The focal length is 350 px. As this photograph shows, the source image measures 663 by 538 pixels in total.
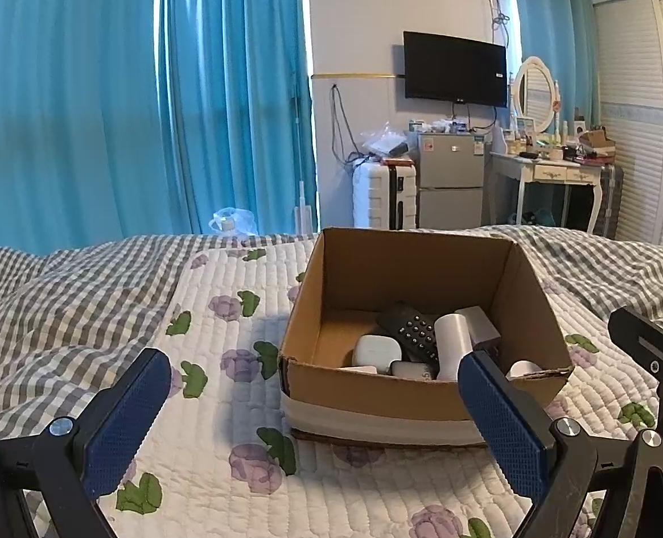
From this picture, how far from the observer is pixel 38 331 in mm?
278

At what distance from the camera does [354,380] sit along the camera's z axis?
0.719 feet

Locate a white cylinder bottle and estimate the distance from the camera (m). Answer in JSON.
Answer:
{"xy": [452, 339], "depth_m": 0.301}

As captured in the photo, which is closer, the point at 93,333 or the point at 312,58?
the point at 93,333

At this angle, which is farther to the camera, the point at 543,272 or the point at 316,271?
the point at 543,272

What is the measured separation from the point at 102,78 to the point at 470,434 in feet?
5.567

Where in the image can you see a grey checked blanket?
(13, 312)

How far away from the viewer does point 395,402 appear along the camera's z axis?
0.741ft

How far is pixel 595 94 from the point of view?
189.3 centimetres

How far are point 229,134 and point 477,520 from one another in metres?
2.242

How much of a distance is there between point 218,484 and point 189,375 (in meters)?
0.119

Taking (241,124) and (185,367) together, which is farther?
(241,124)

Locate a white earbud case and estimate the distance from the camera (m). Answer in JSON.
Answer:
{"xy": [375, 350], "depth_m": 0.342}

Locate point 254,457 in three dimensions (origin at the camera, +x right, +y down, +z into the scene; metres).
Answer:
(-0.059, 0.151, 0.245)

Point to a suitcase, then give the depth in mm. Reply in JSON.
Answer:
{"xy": [380, 197], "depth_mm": 1786}

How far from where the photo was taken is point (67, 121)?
3.008 feet

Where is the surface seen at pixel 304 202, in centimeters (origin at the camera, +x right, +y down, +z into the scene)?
(-17.1, -42.5, 222.3)

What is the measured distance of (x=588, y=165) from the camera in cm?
173.2

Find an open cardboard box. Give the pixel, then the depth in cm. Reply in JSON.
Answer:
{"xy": [418, 267], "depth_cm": 38.2}

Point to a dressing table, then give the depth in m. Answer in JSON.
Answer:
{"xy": [554, 173], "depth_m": 1.732}

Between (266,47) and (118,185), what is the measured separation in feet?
4.132

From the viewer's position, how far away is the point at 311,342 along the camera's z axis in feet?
1.124

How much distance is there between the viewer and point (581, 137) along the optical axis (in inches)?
74.60
